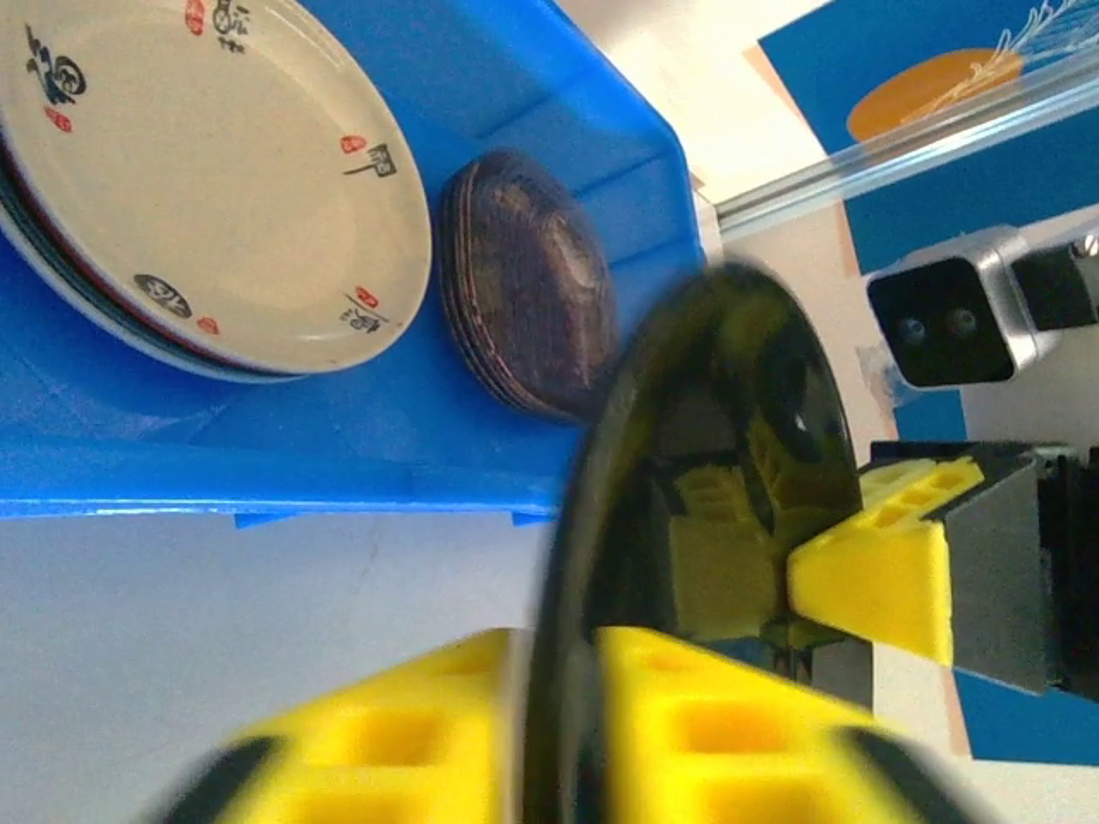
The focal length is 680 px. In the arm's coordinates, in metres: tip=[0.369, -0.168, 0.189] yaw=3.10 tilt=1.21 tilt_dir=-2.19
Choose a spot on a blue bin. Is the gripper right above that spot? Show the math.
Blue bin: pixel (206, 474)
Going straight down, the gripper lands at: (52, 701)
Offset right in the image: about -0.021 m (measured parallel to the ground, though from here the point appears right of the landing spot)
Offset up in the image: about 0.038 m
Image right, in the arm's axes = (cos(yaw), sin(yaw)) = (cos(3.10), sin(3.10)) = (-0.999, 0.042)
Image up, in the arm's axes = (-sin(yaw), cos(yaw)) = (-0.042, -0.999)
Move = offset right * image right + offset up * image up = -0.021 * (-0.999, 0.042) + 0.038 * (-0.042, -0.999) = (0.019, -0.039) m
Goal = tip + move = (0.369, -0.168) + (0.019, -0.039) = (0.388, -0.207) m
Distance to move = sqrt(0.019^2 + (-0.039)^2) = 0.043 m
Lined up (within 0.02 m)? 0.043 >= 0.02, so no
